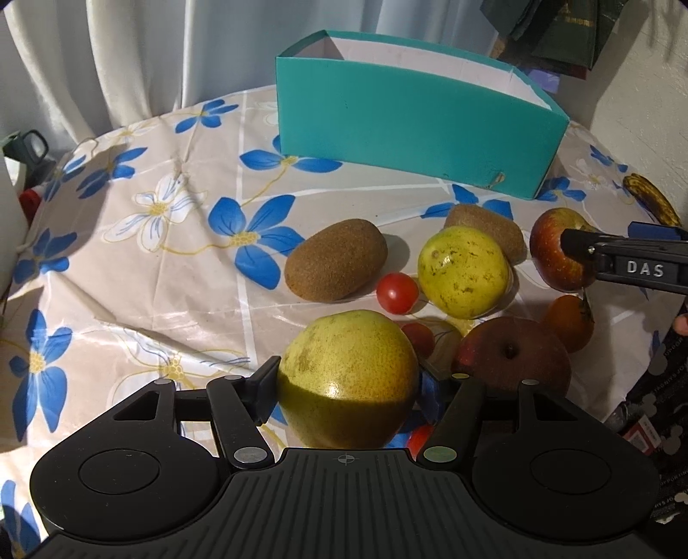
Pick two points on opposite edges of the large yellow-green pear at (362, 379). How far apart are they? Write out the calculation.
Actual span: about 5.4 cm
Opposite edges: (277, 378), (419, 380)
Span in pixels = sqrt((419 - 277)^2 + (380 - 378)^2) = 142 px
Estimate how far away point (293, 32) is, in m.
0.406
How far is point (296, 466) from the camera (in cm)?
5.8
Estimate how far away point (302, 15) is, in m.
0.387
